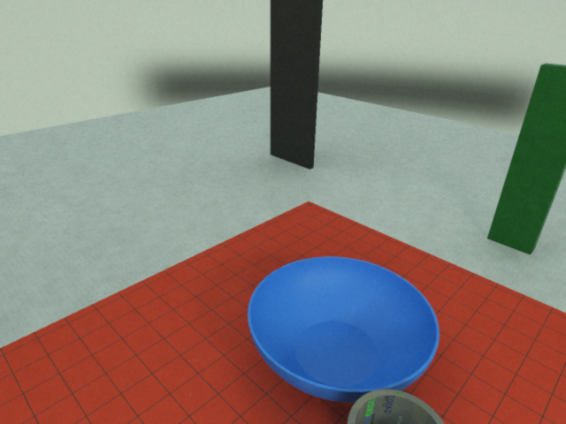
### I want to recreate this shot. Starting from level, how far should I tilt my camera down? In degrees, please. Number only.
29

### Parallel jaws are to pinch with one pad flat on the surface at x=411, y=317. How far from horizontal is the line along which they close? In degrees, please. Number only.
35

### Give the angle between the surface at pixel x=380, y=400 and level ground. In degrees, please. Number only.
89

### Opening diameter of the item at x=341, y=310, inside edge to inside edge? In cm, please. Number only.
17

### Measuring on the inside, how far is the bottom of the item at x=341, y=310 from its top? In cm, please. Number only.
5

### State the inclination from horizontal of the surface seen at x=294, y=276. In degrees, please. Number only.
67

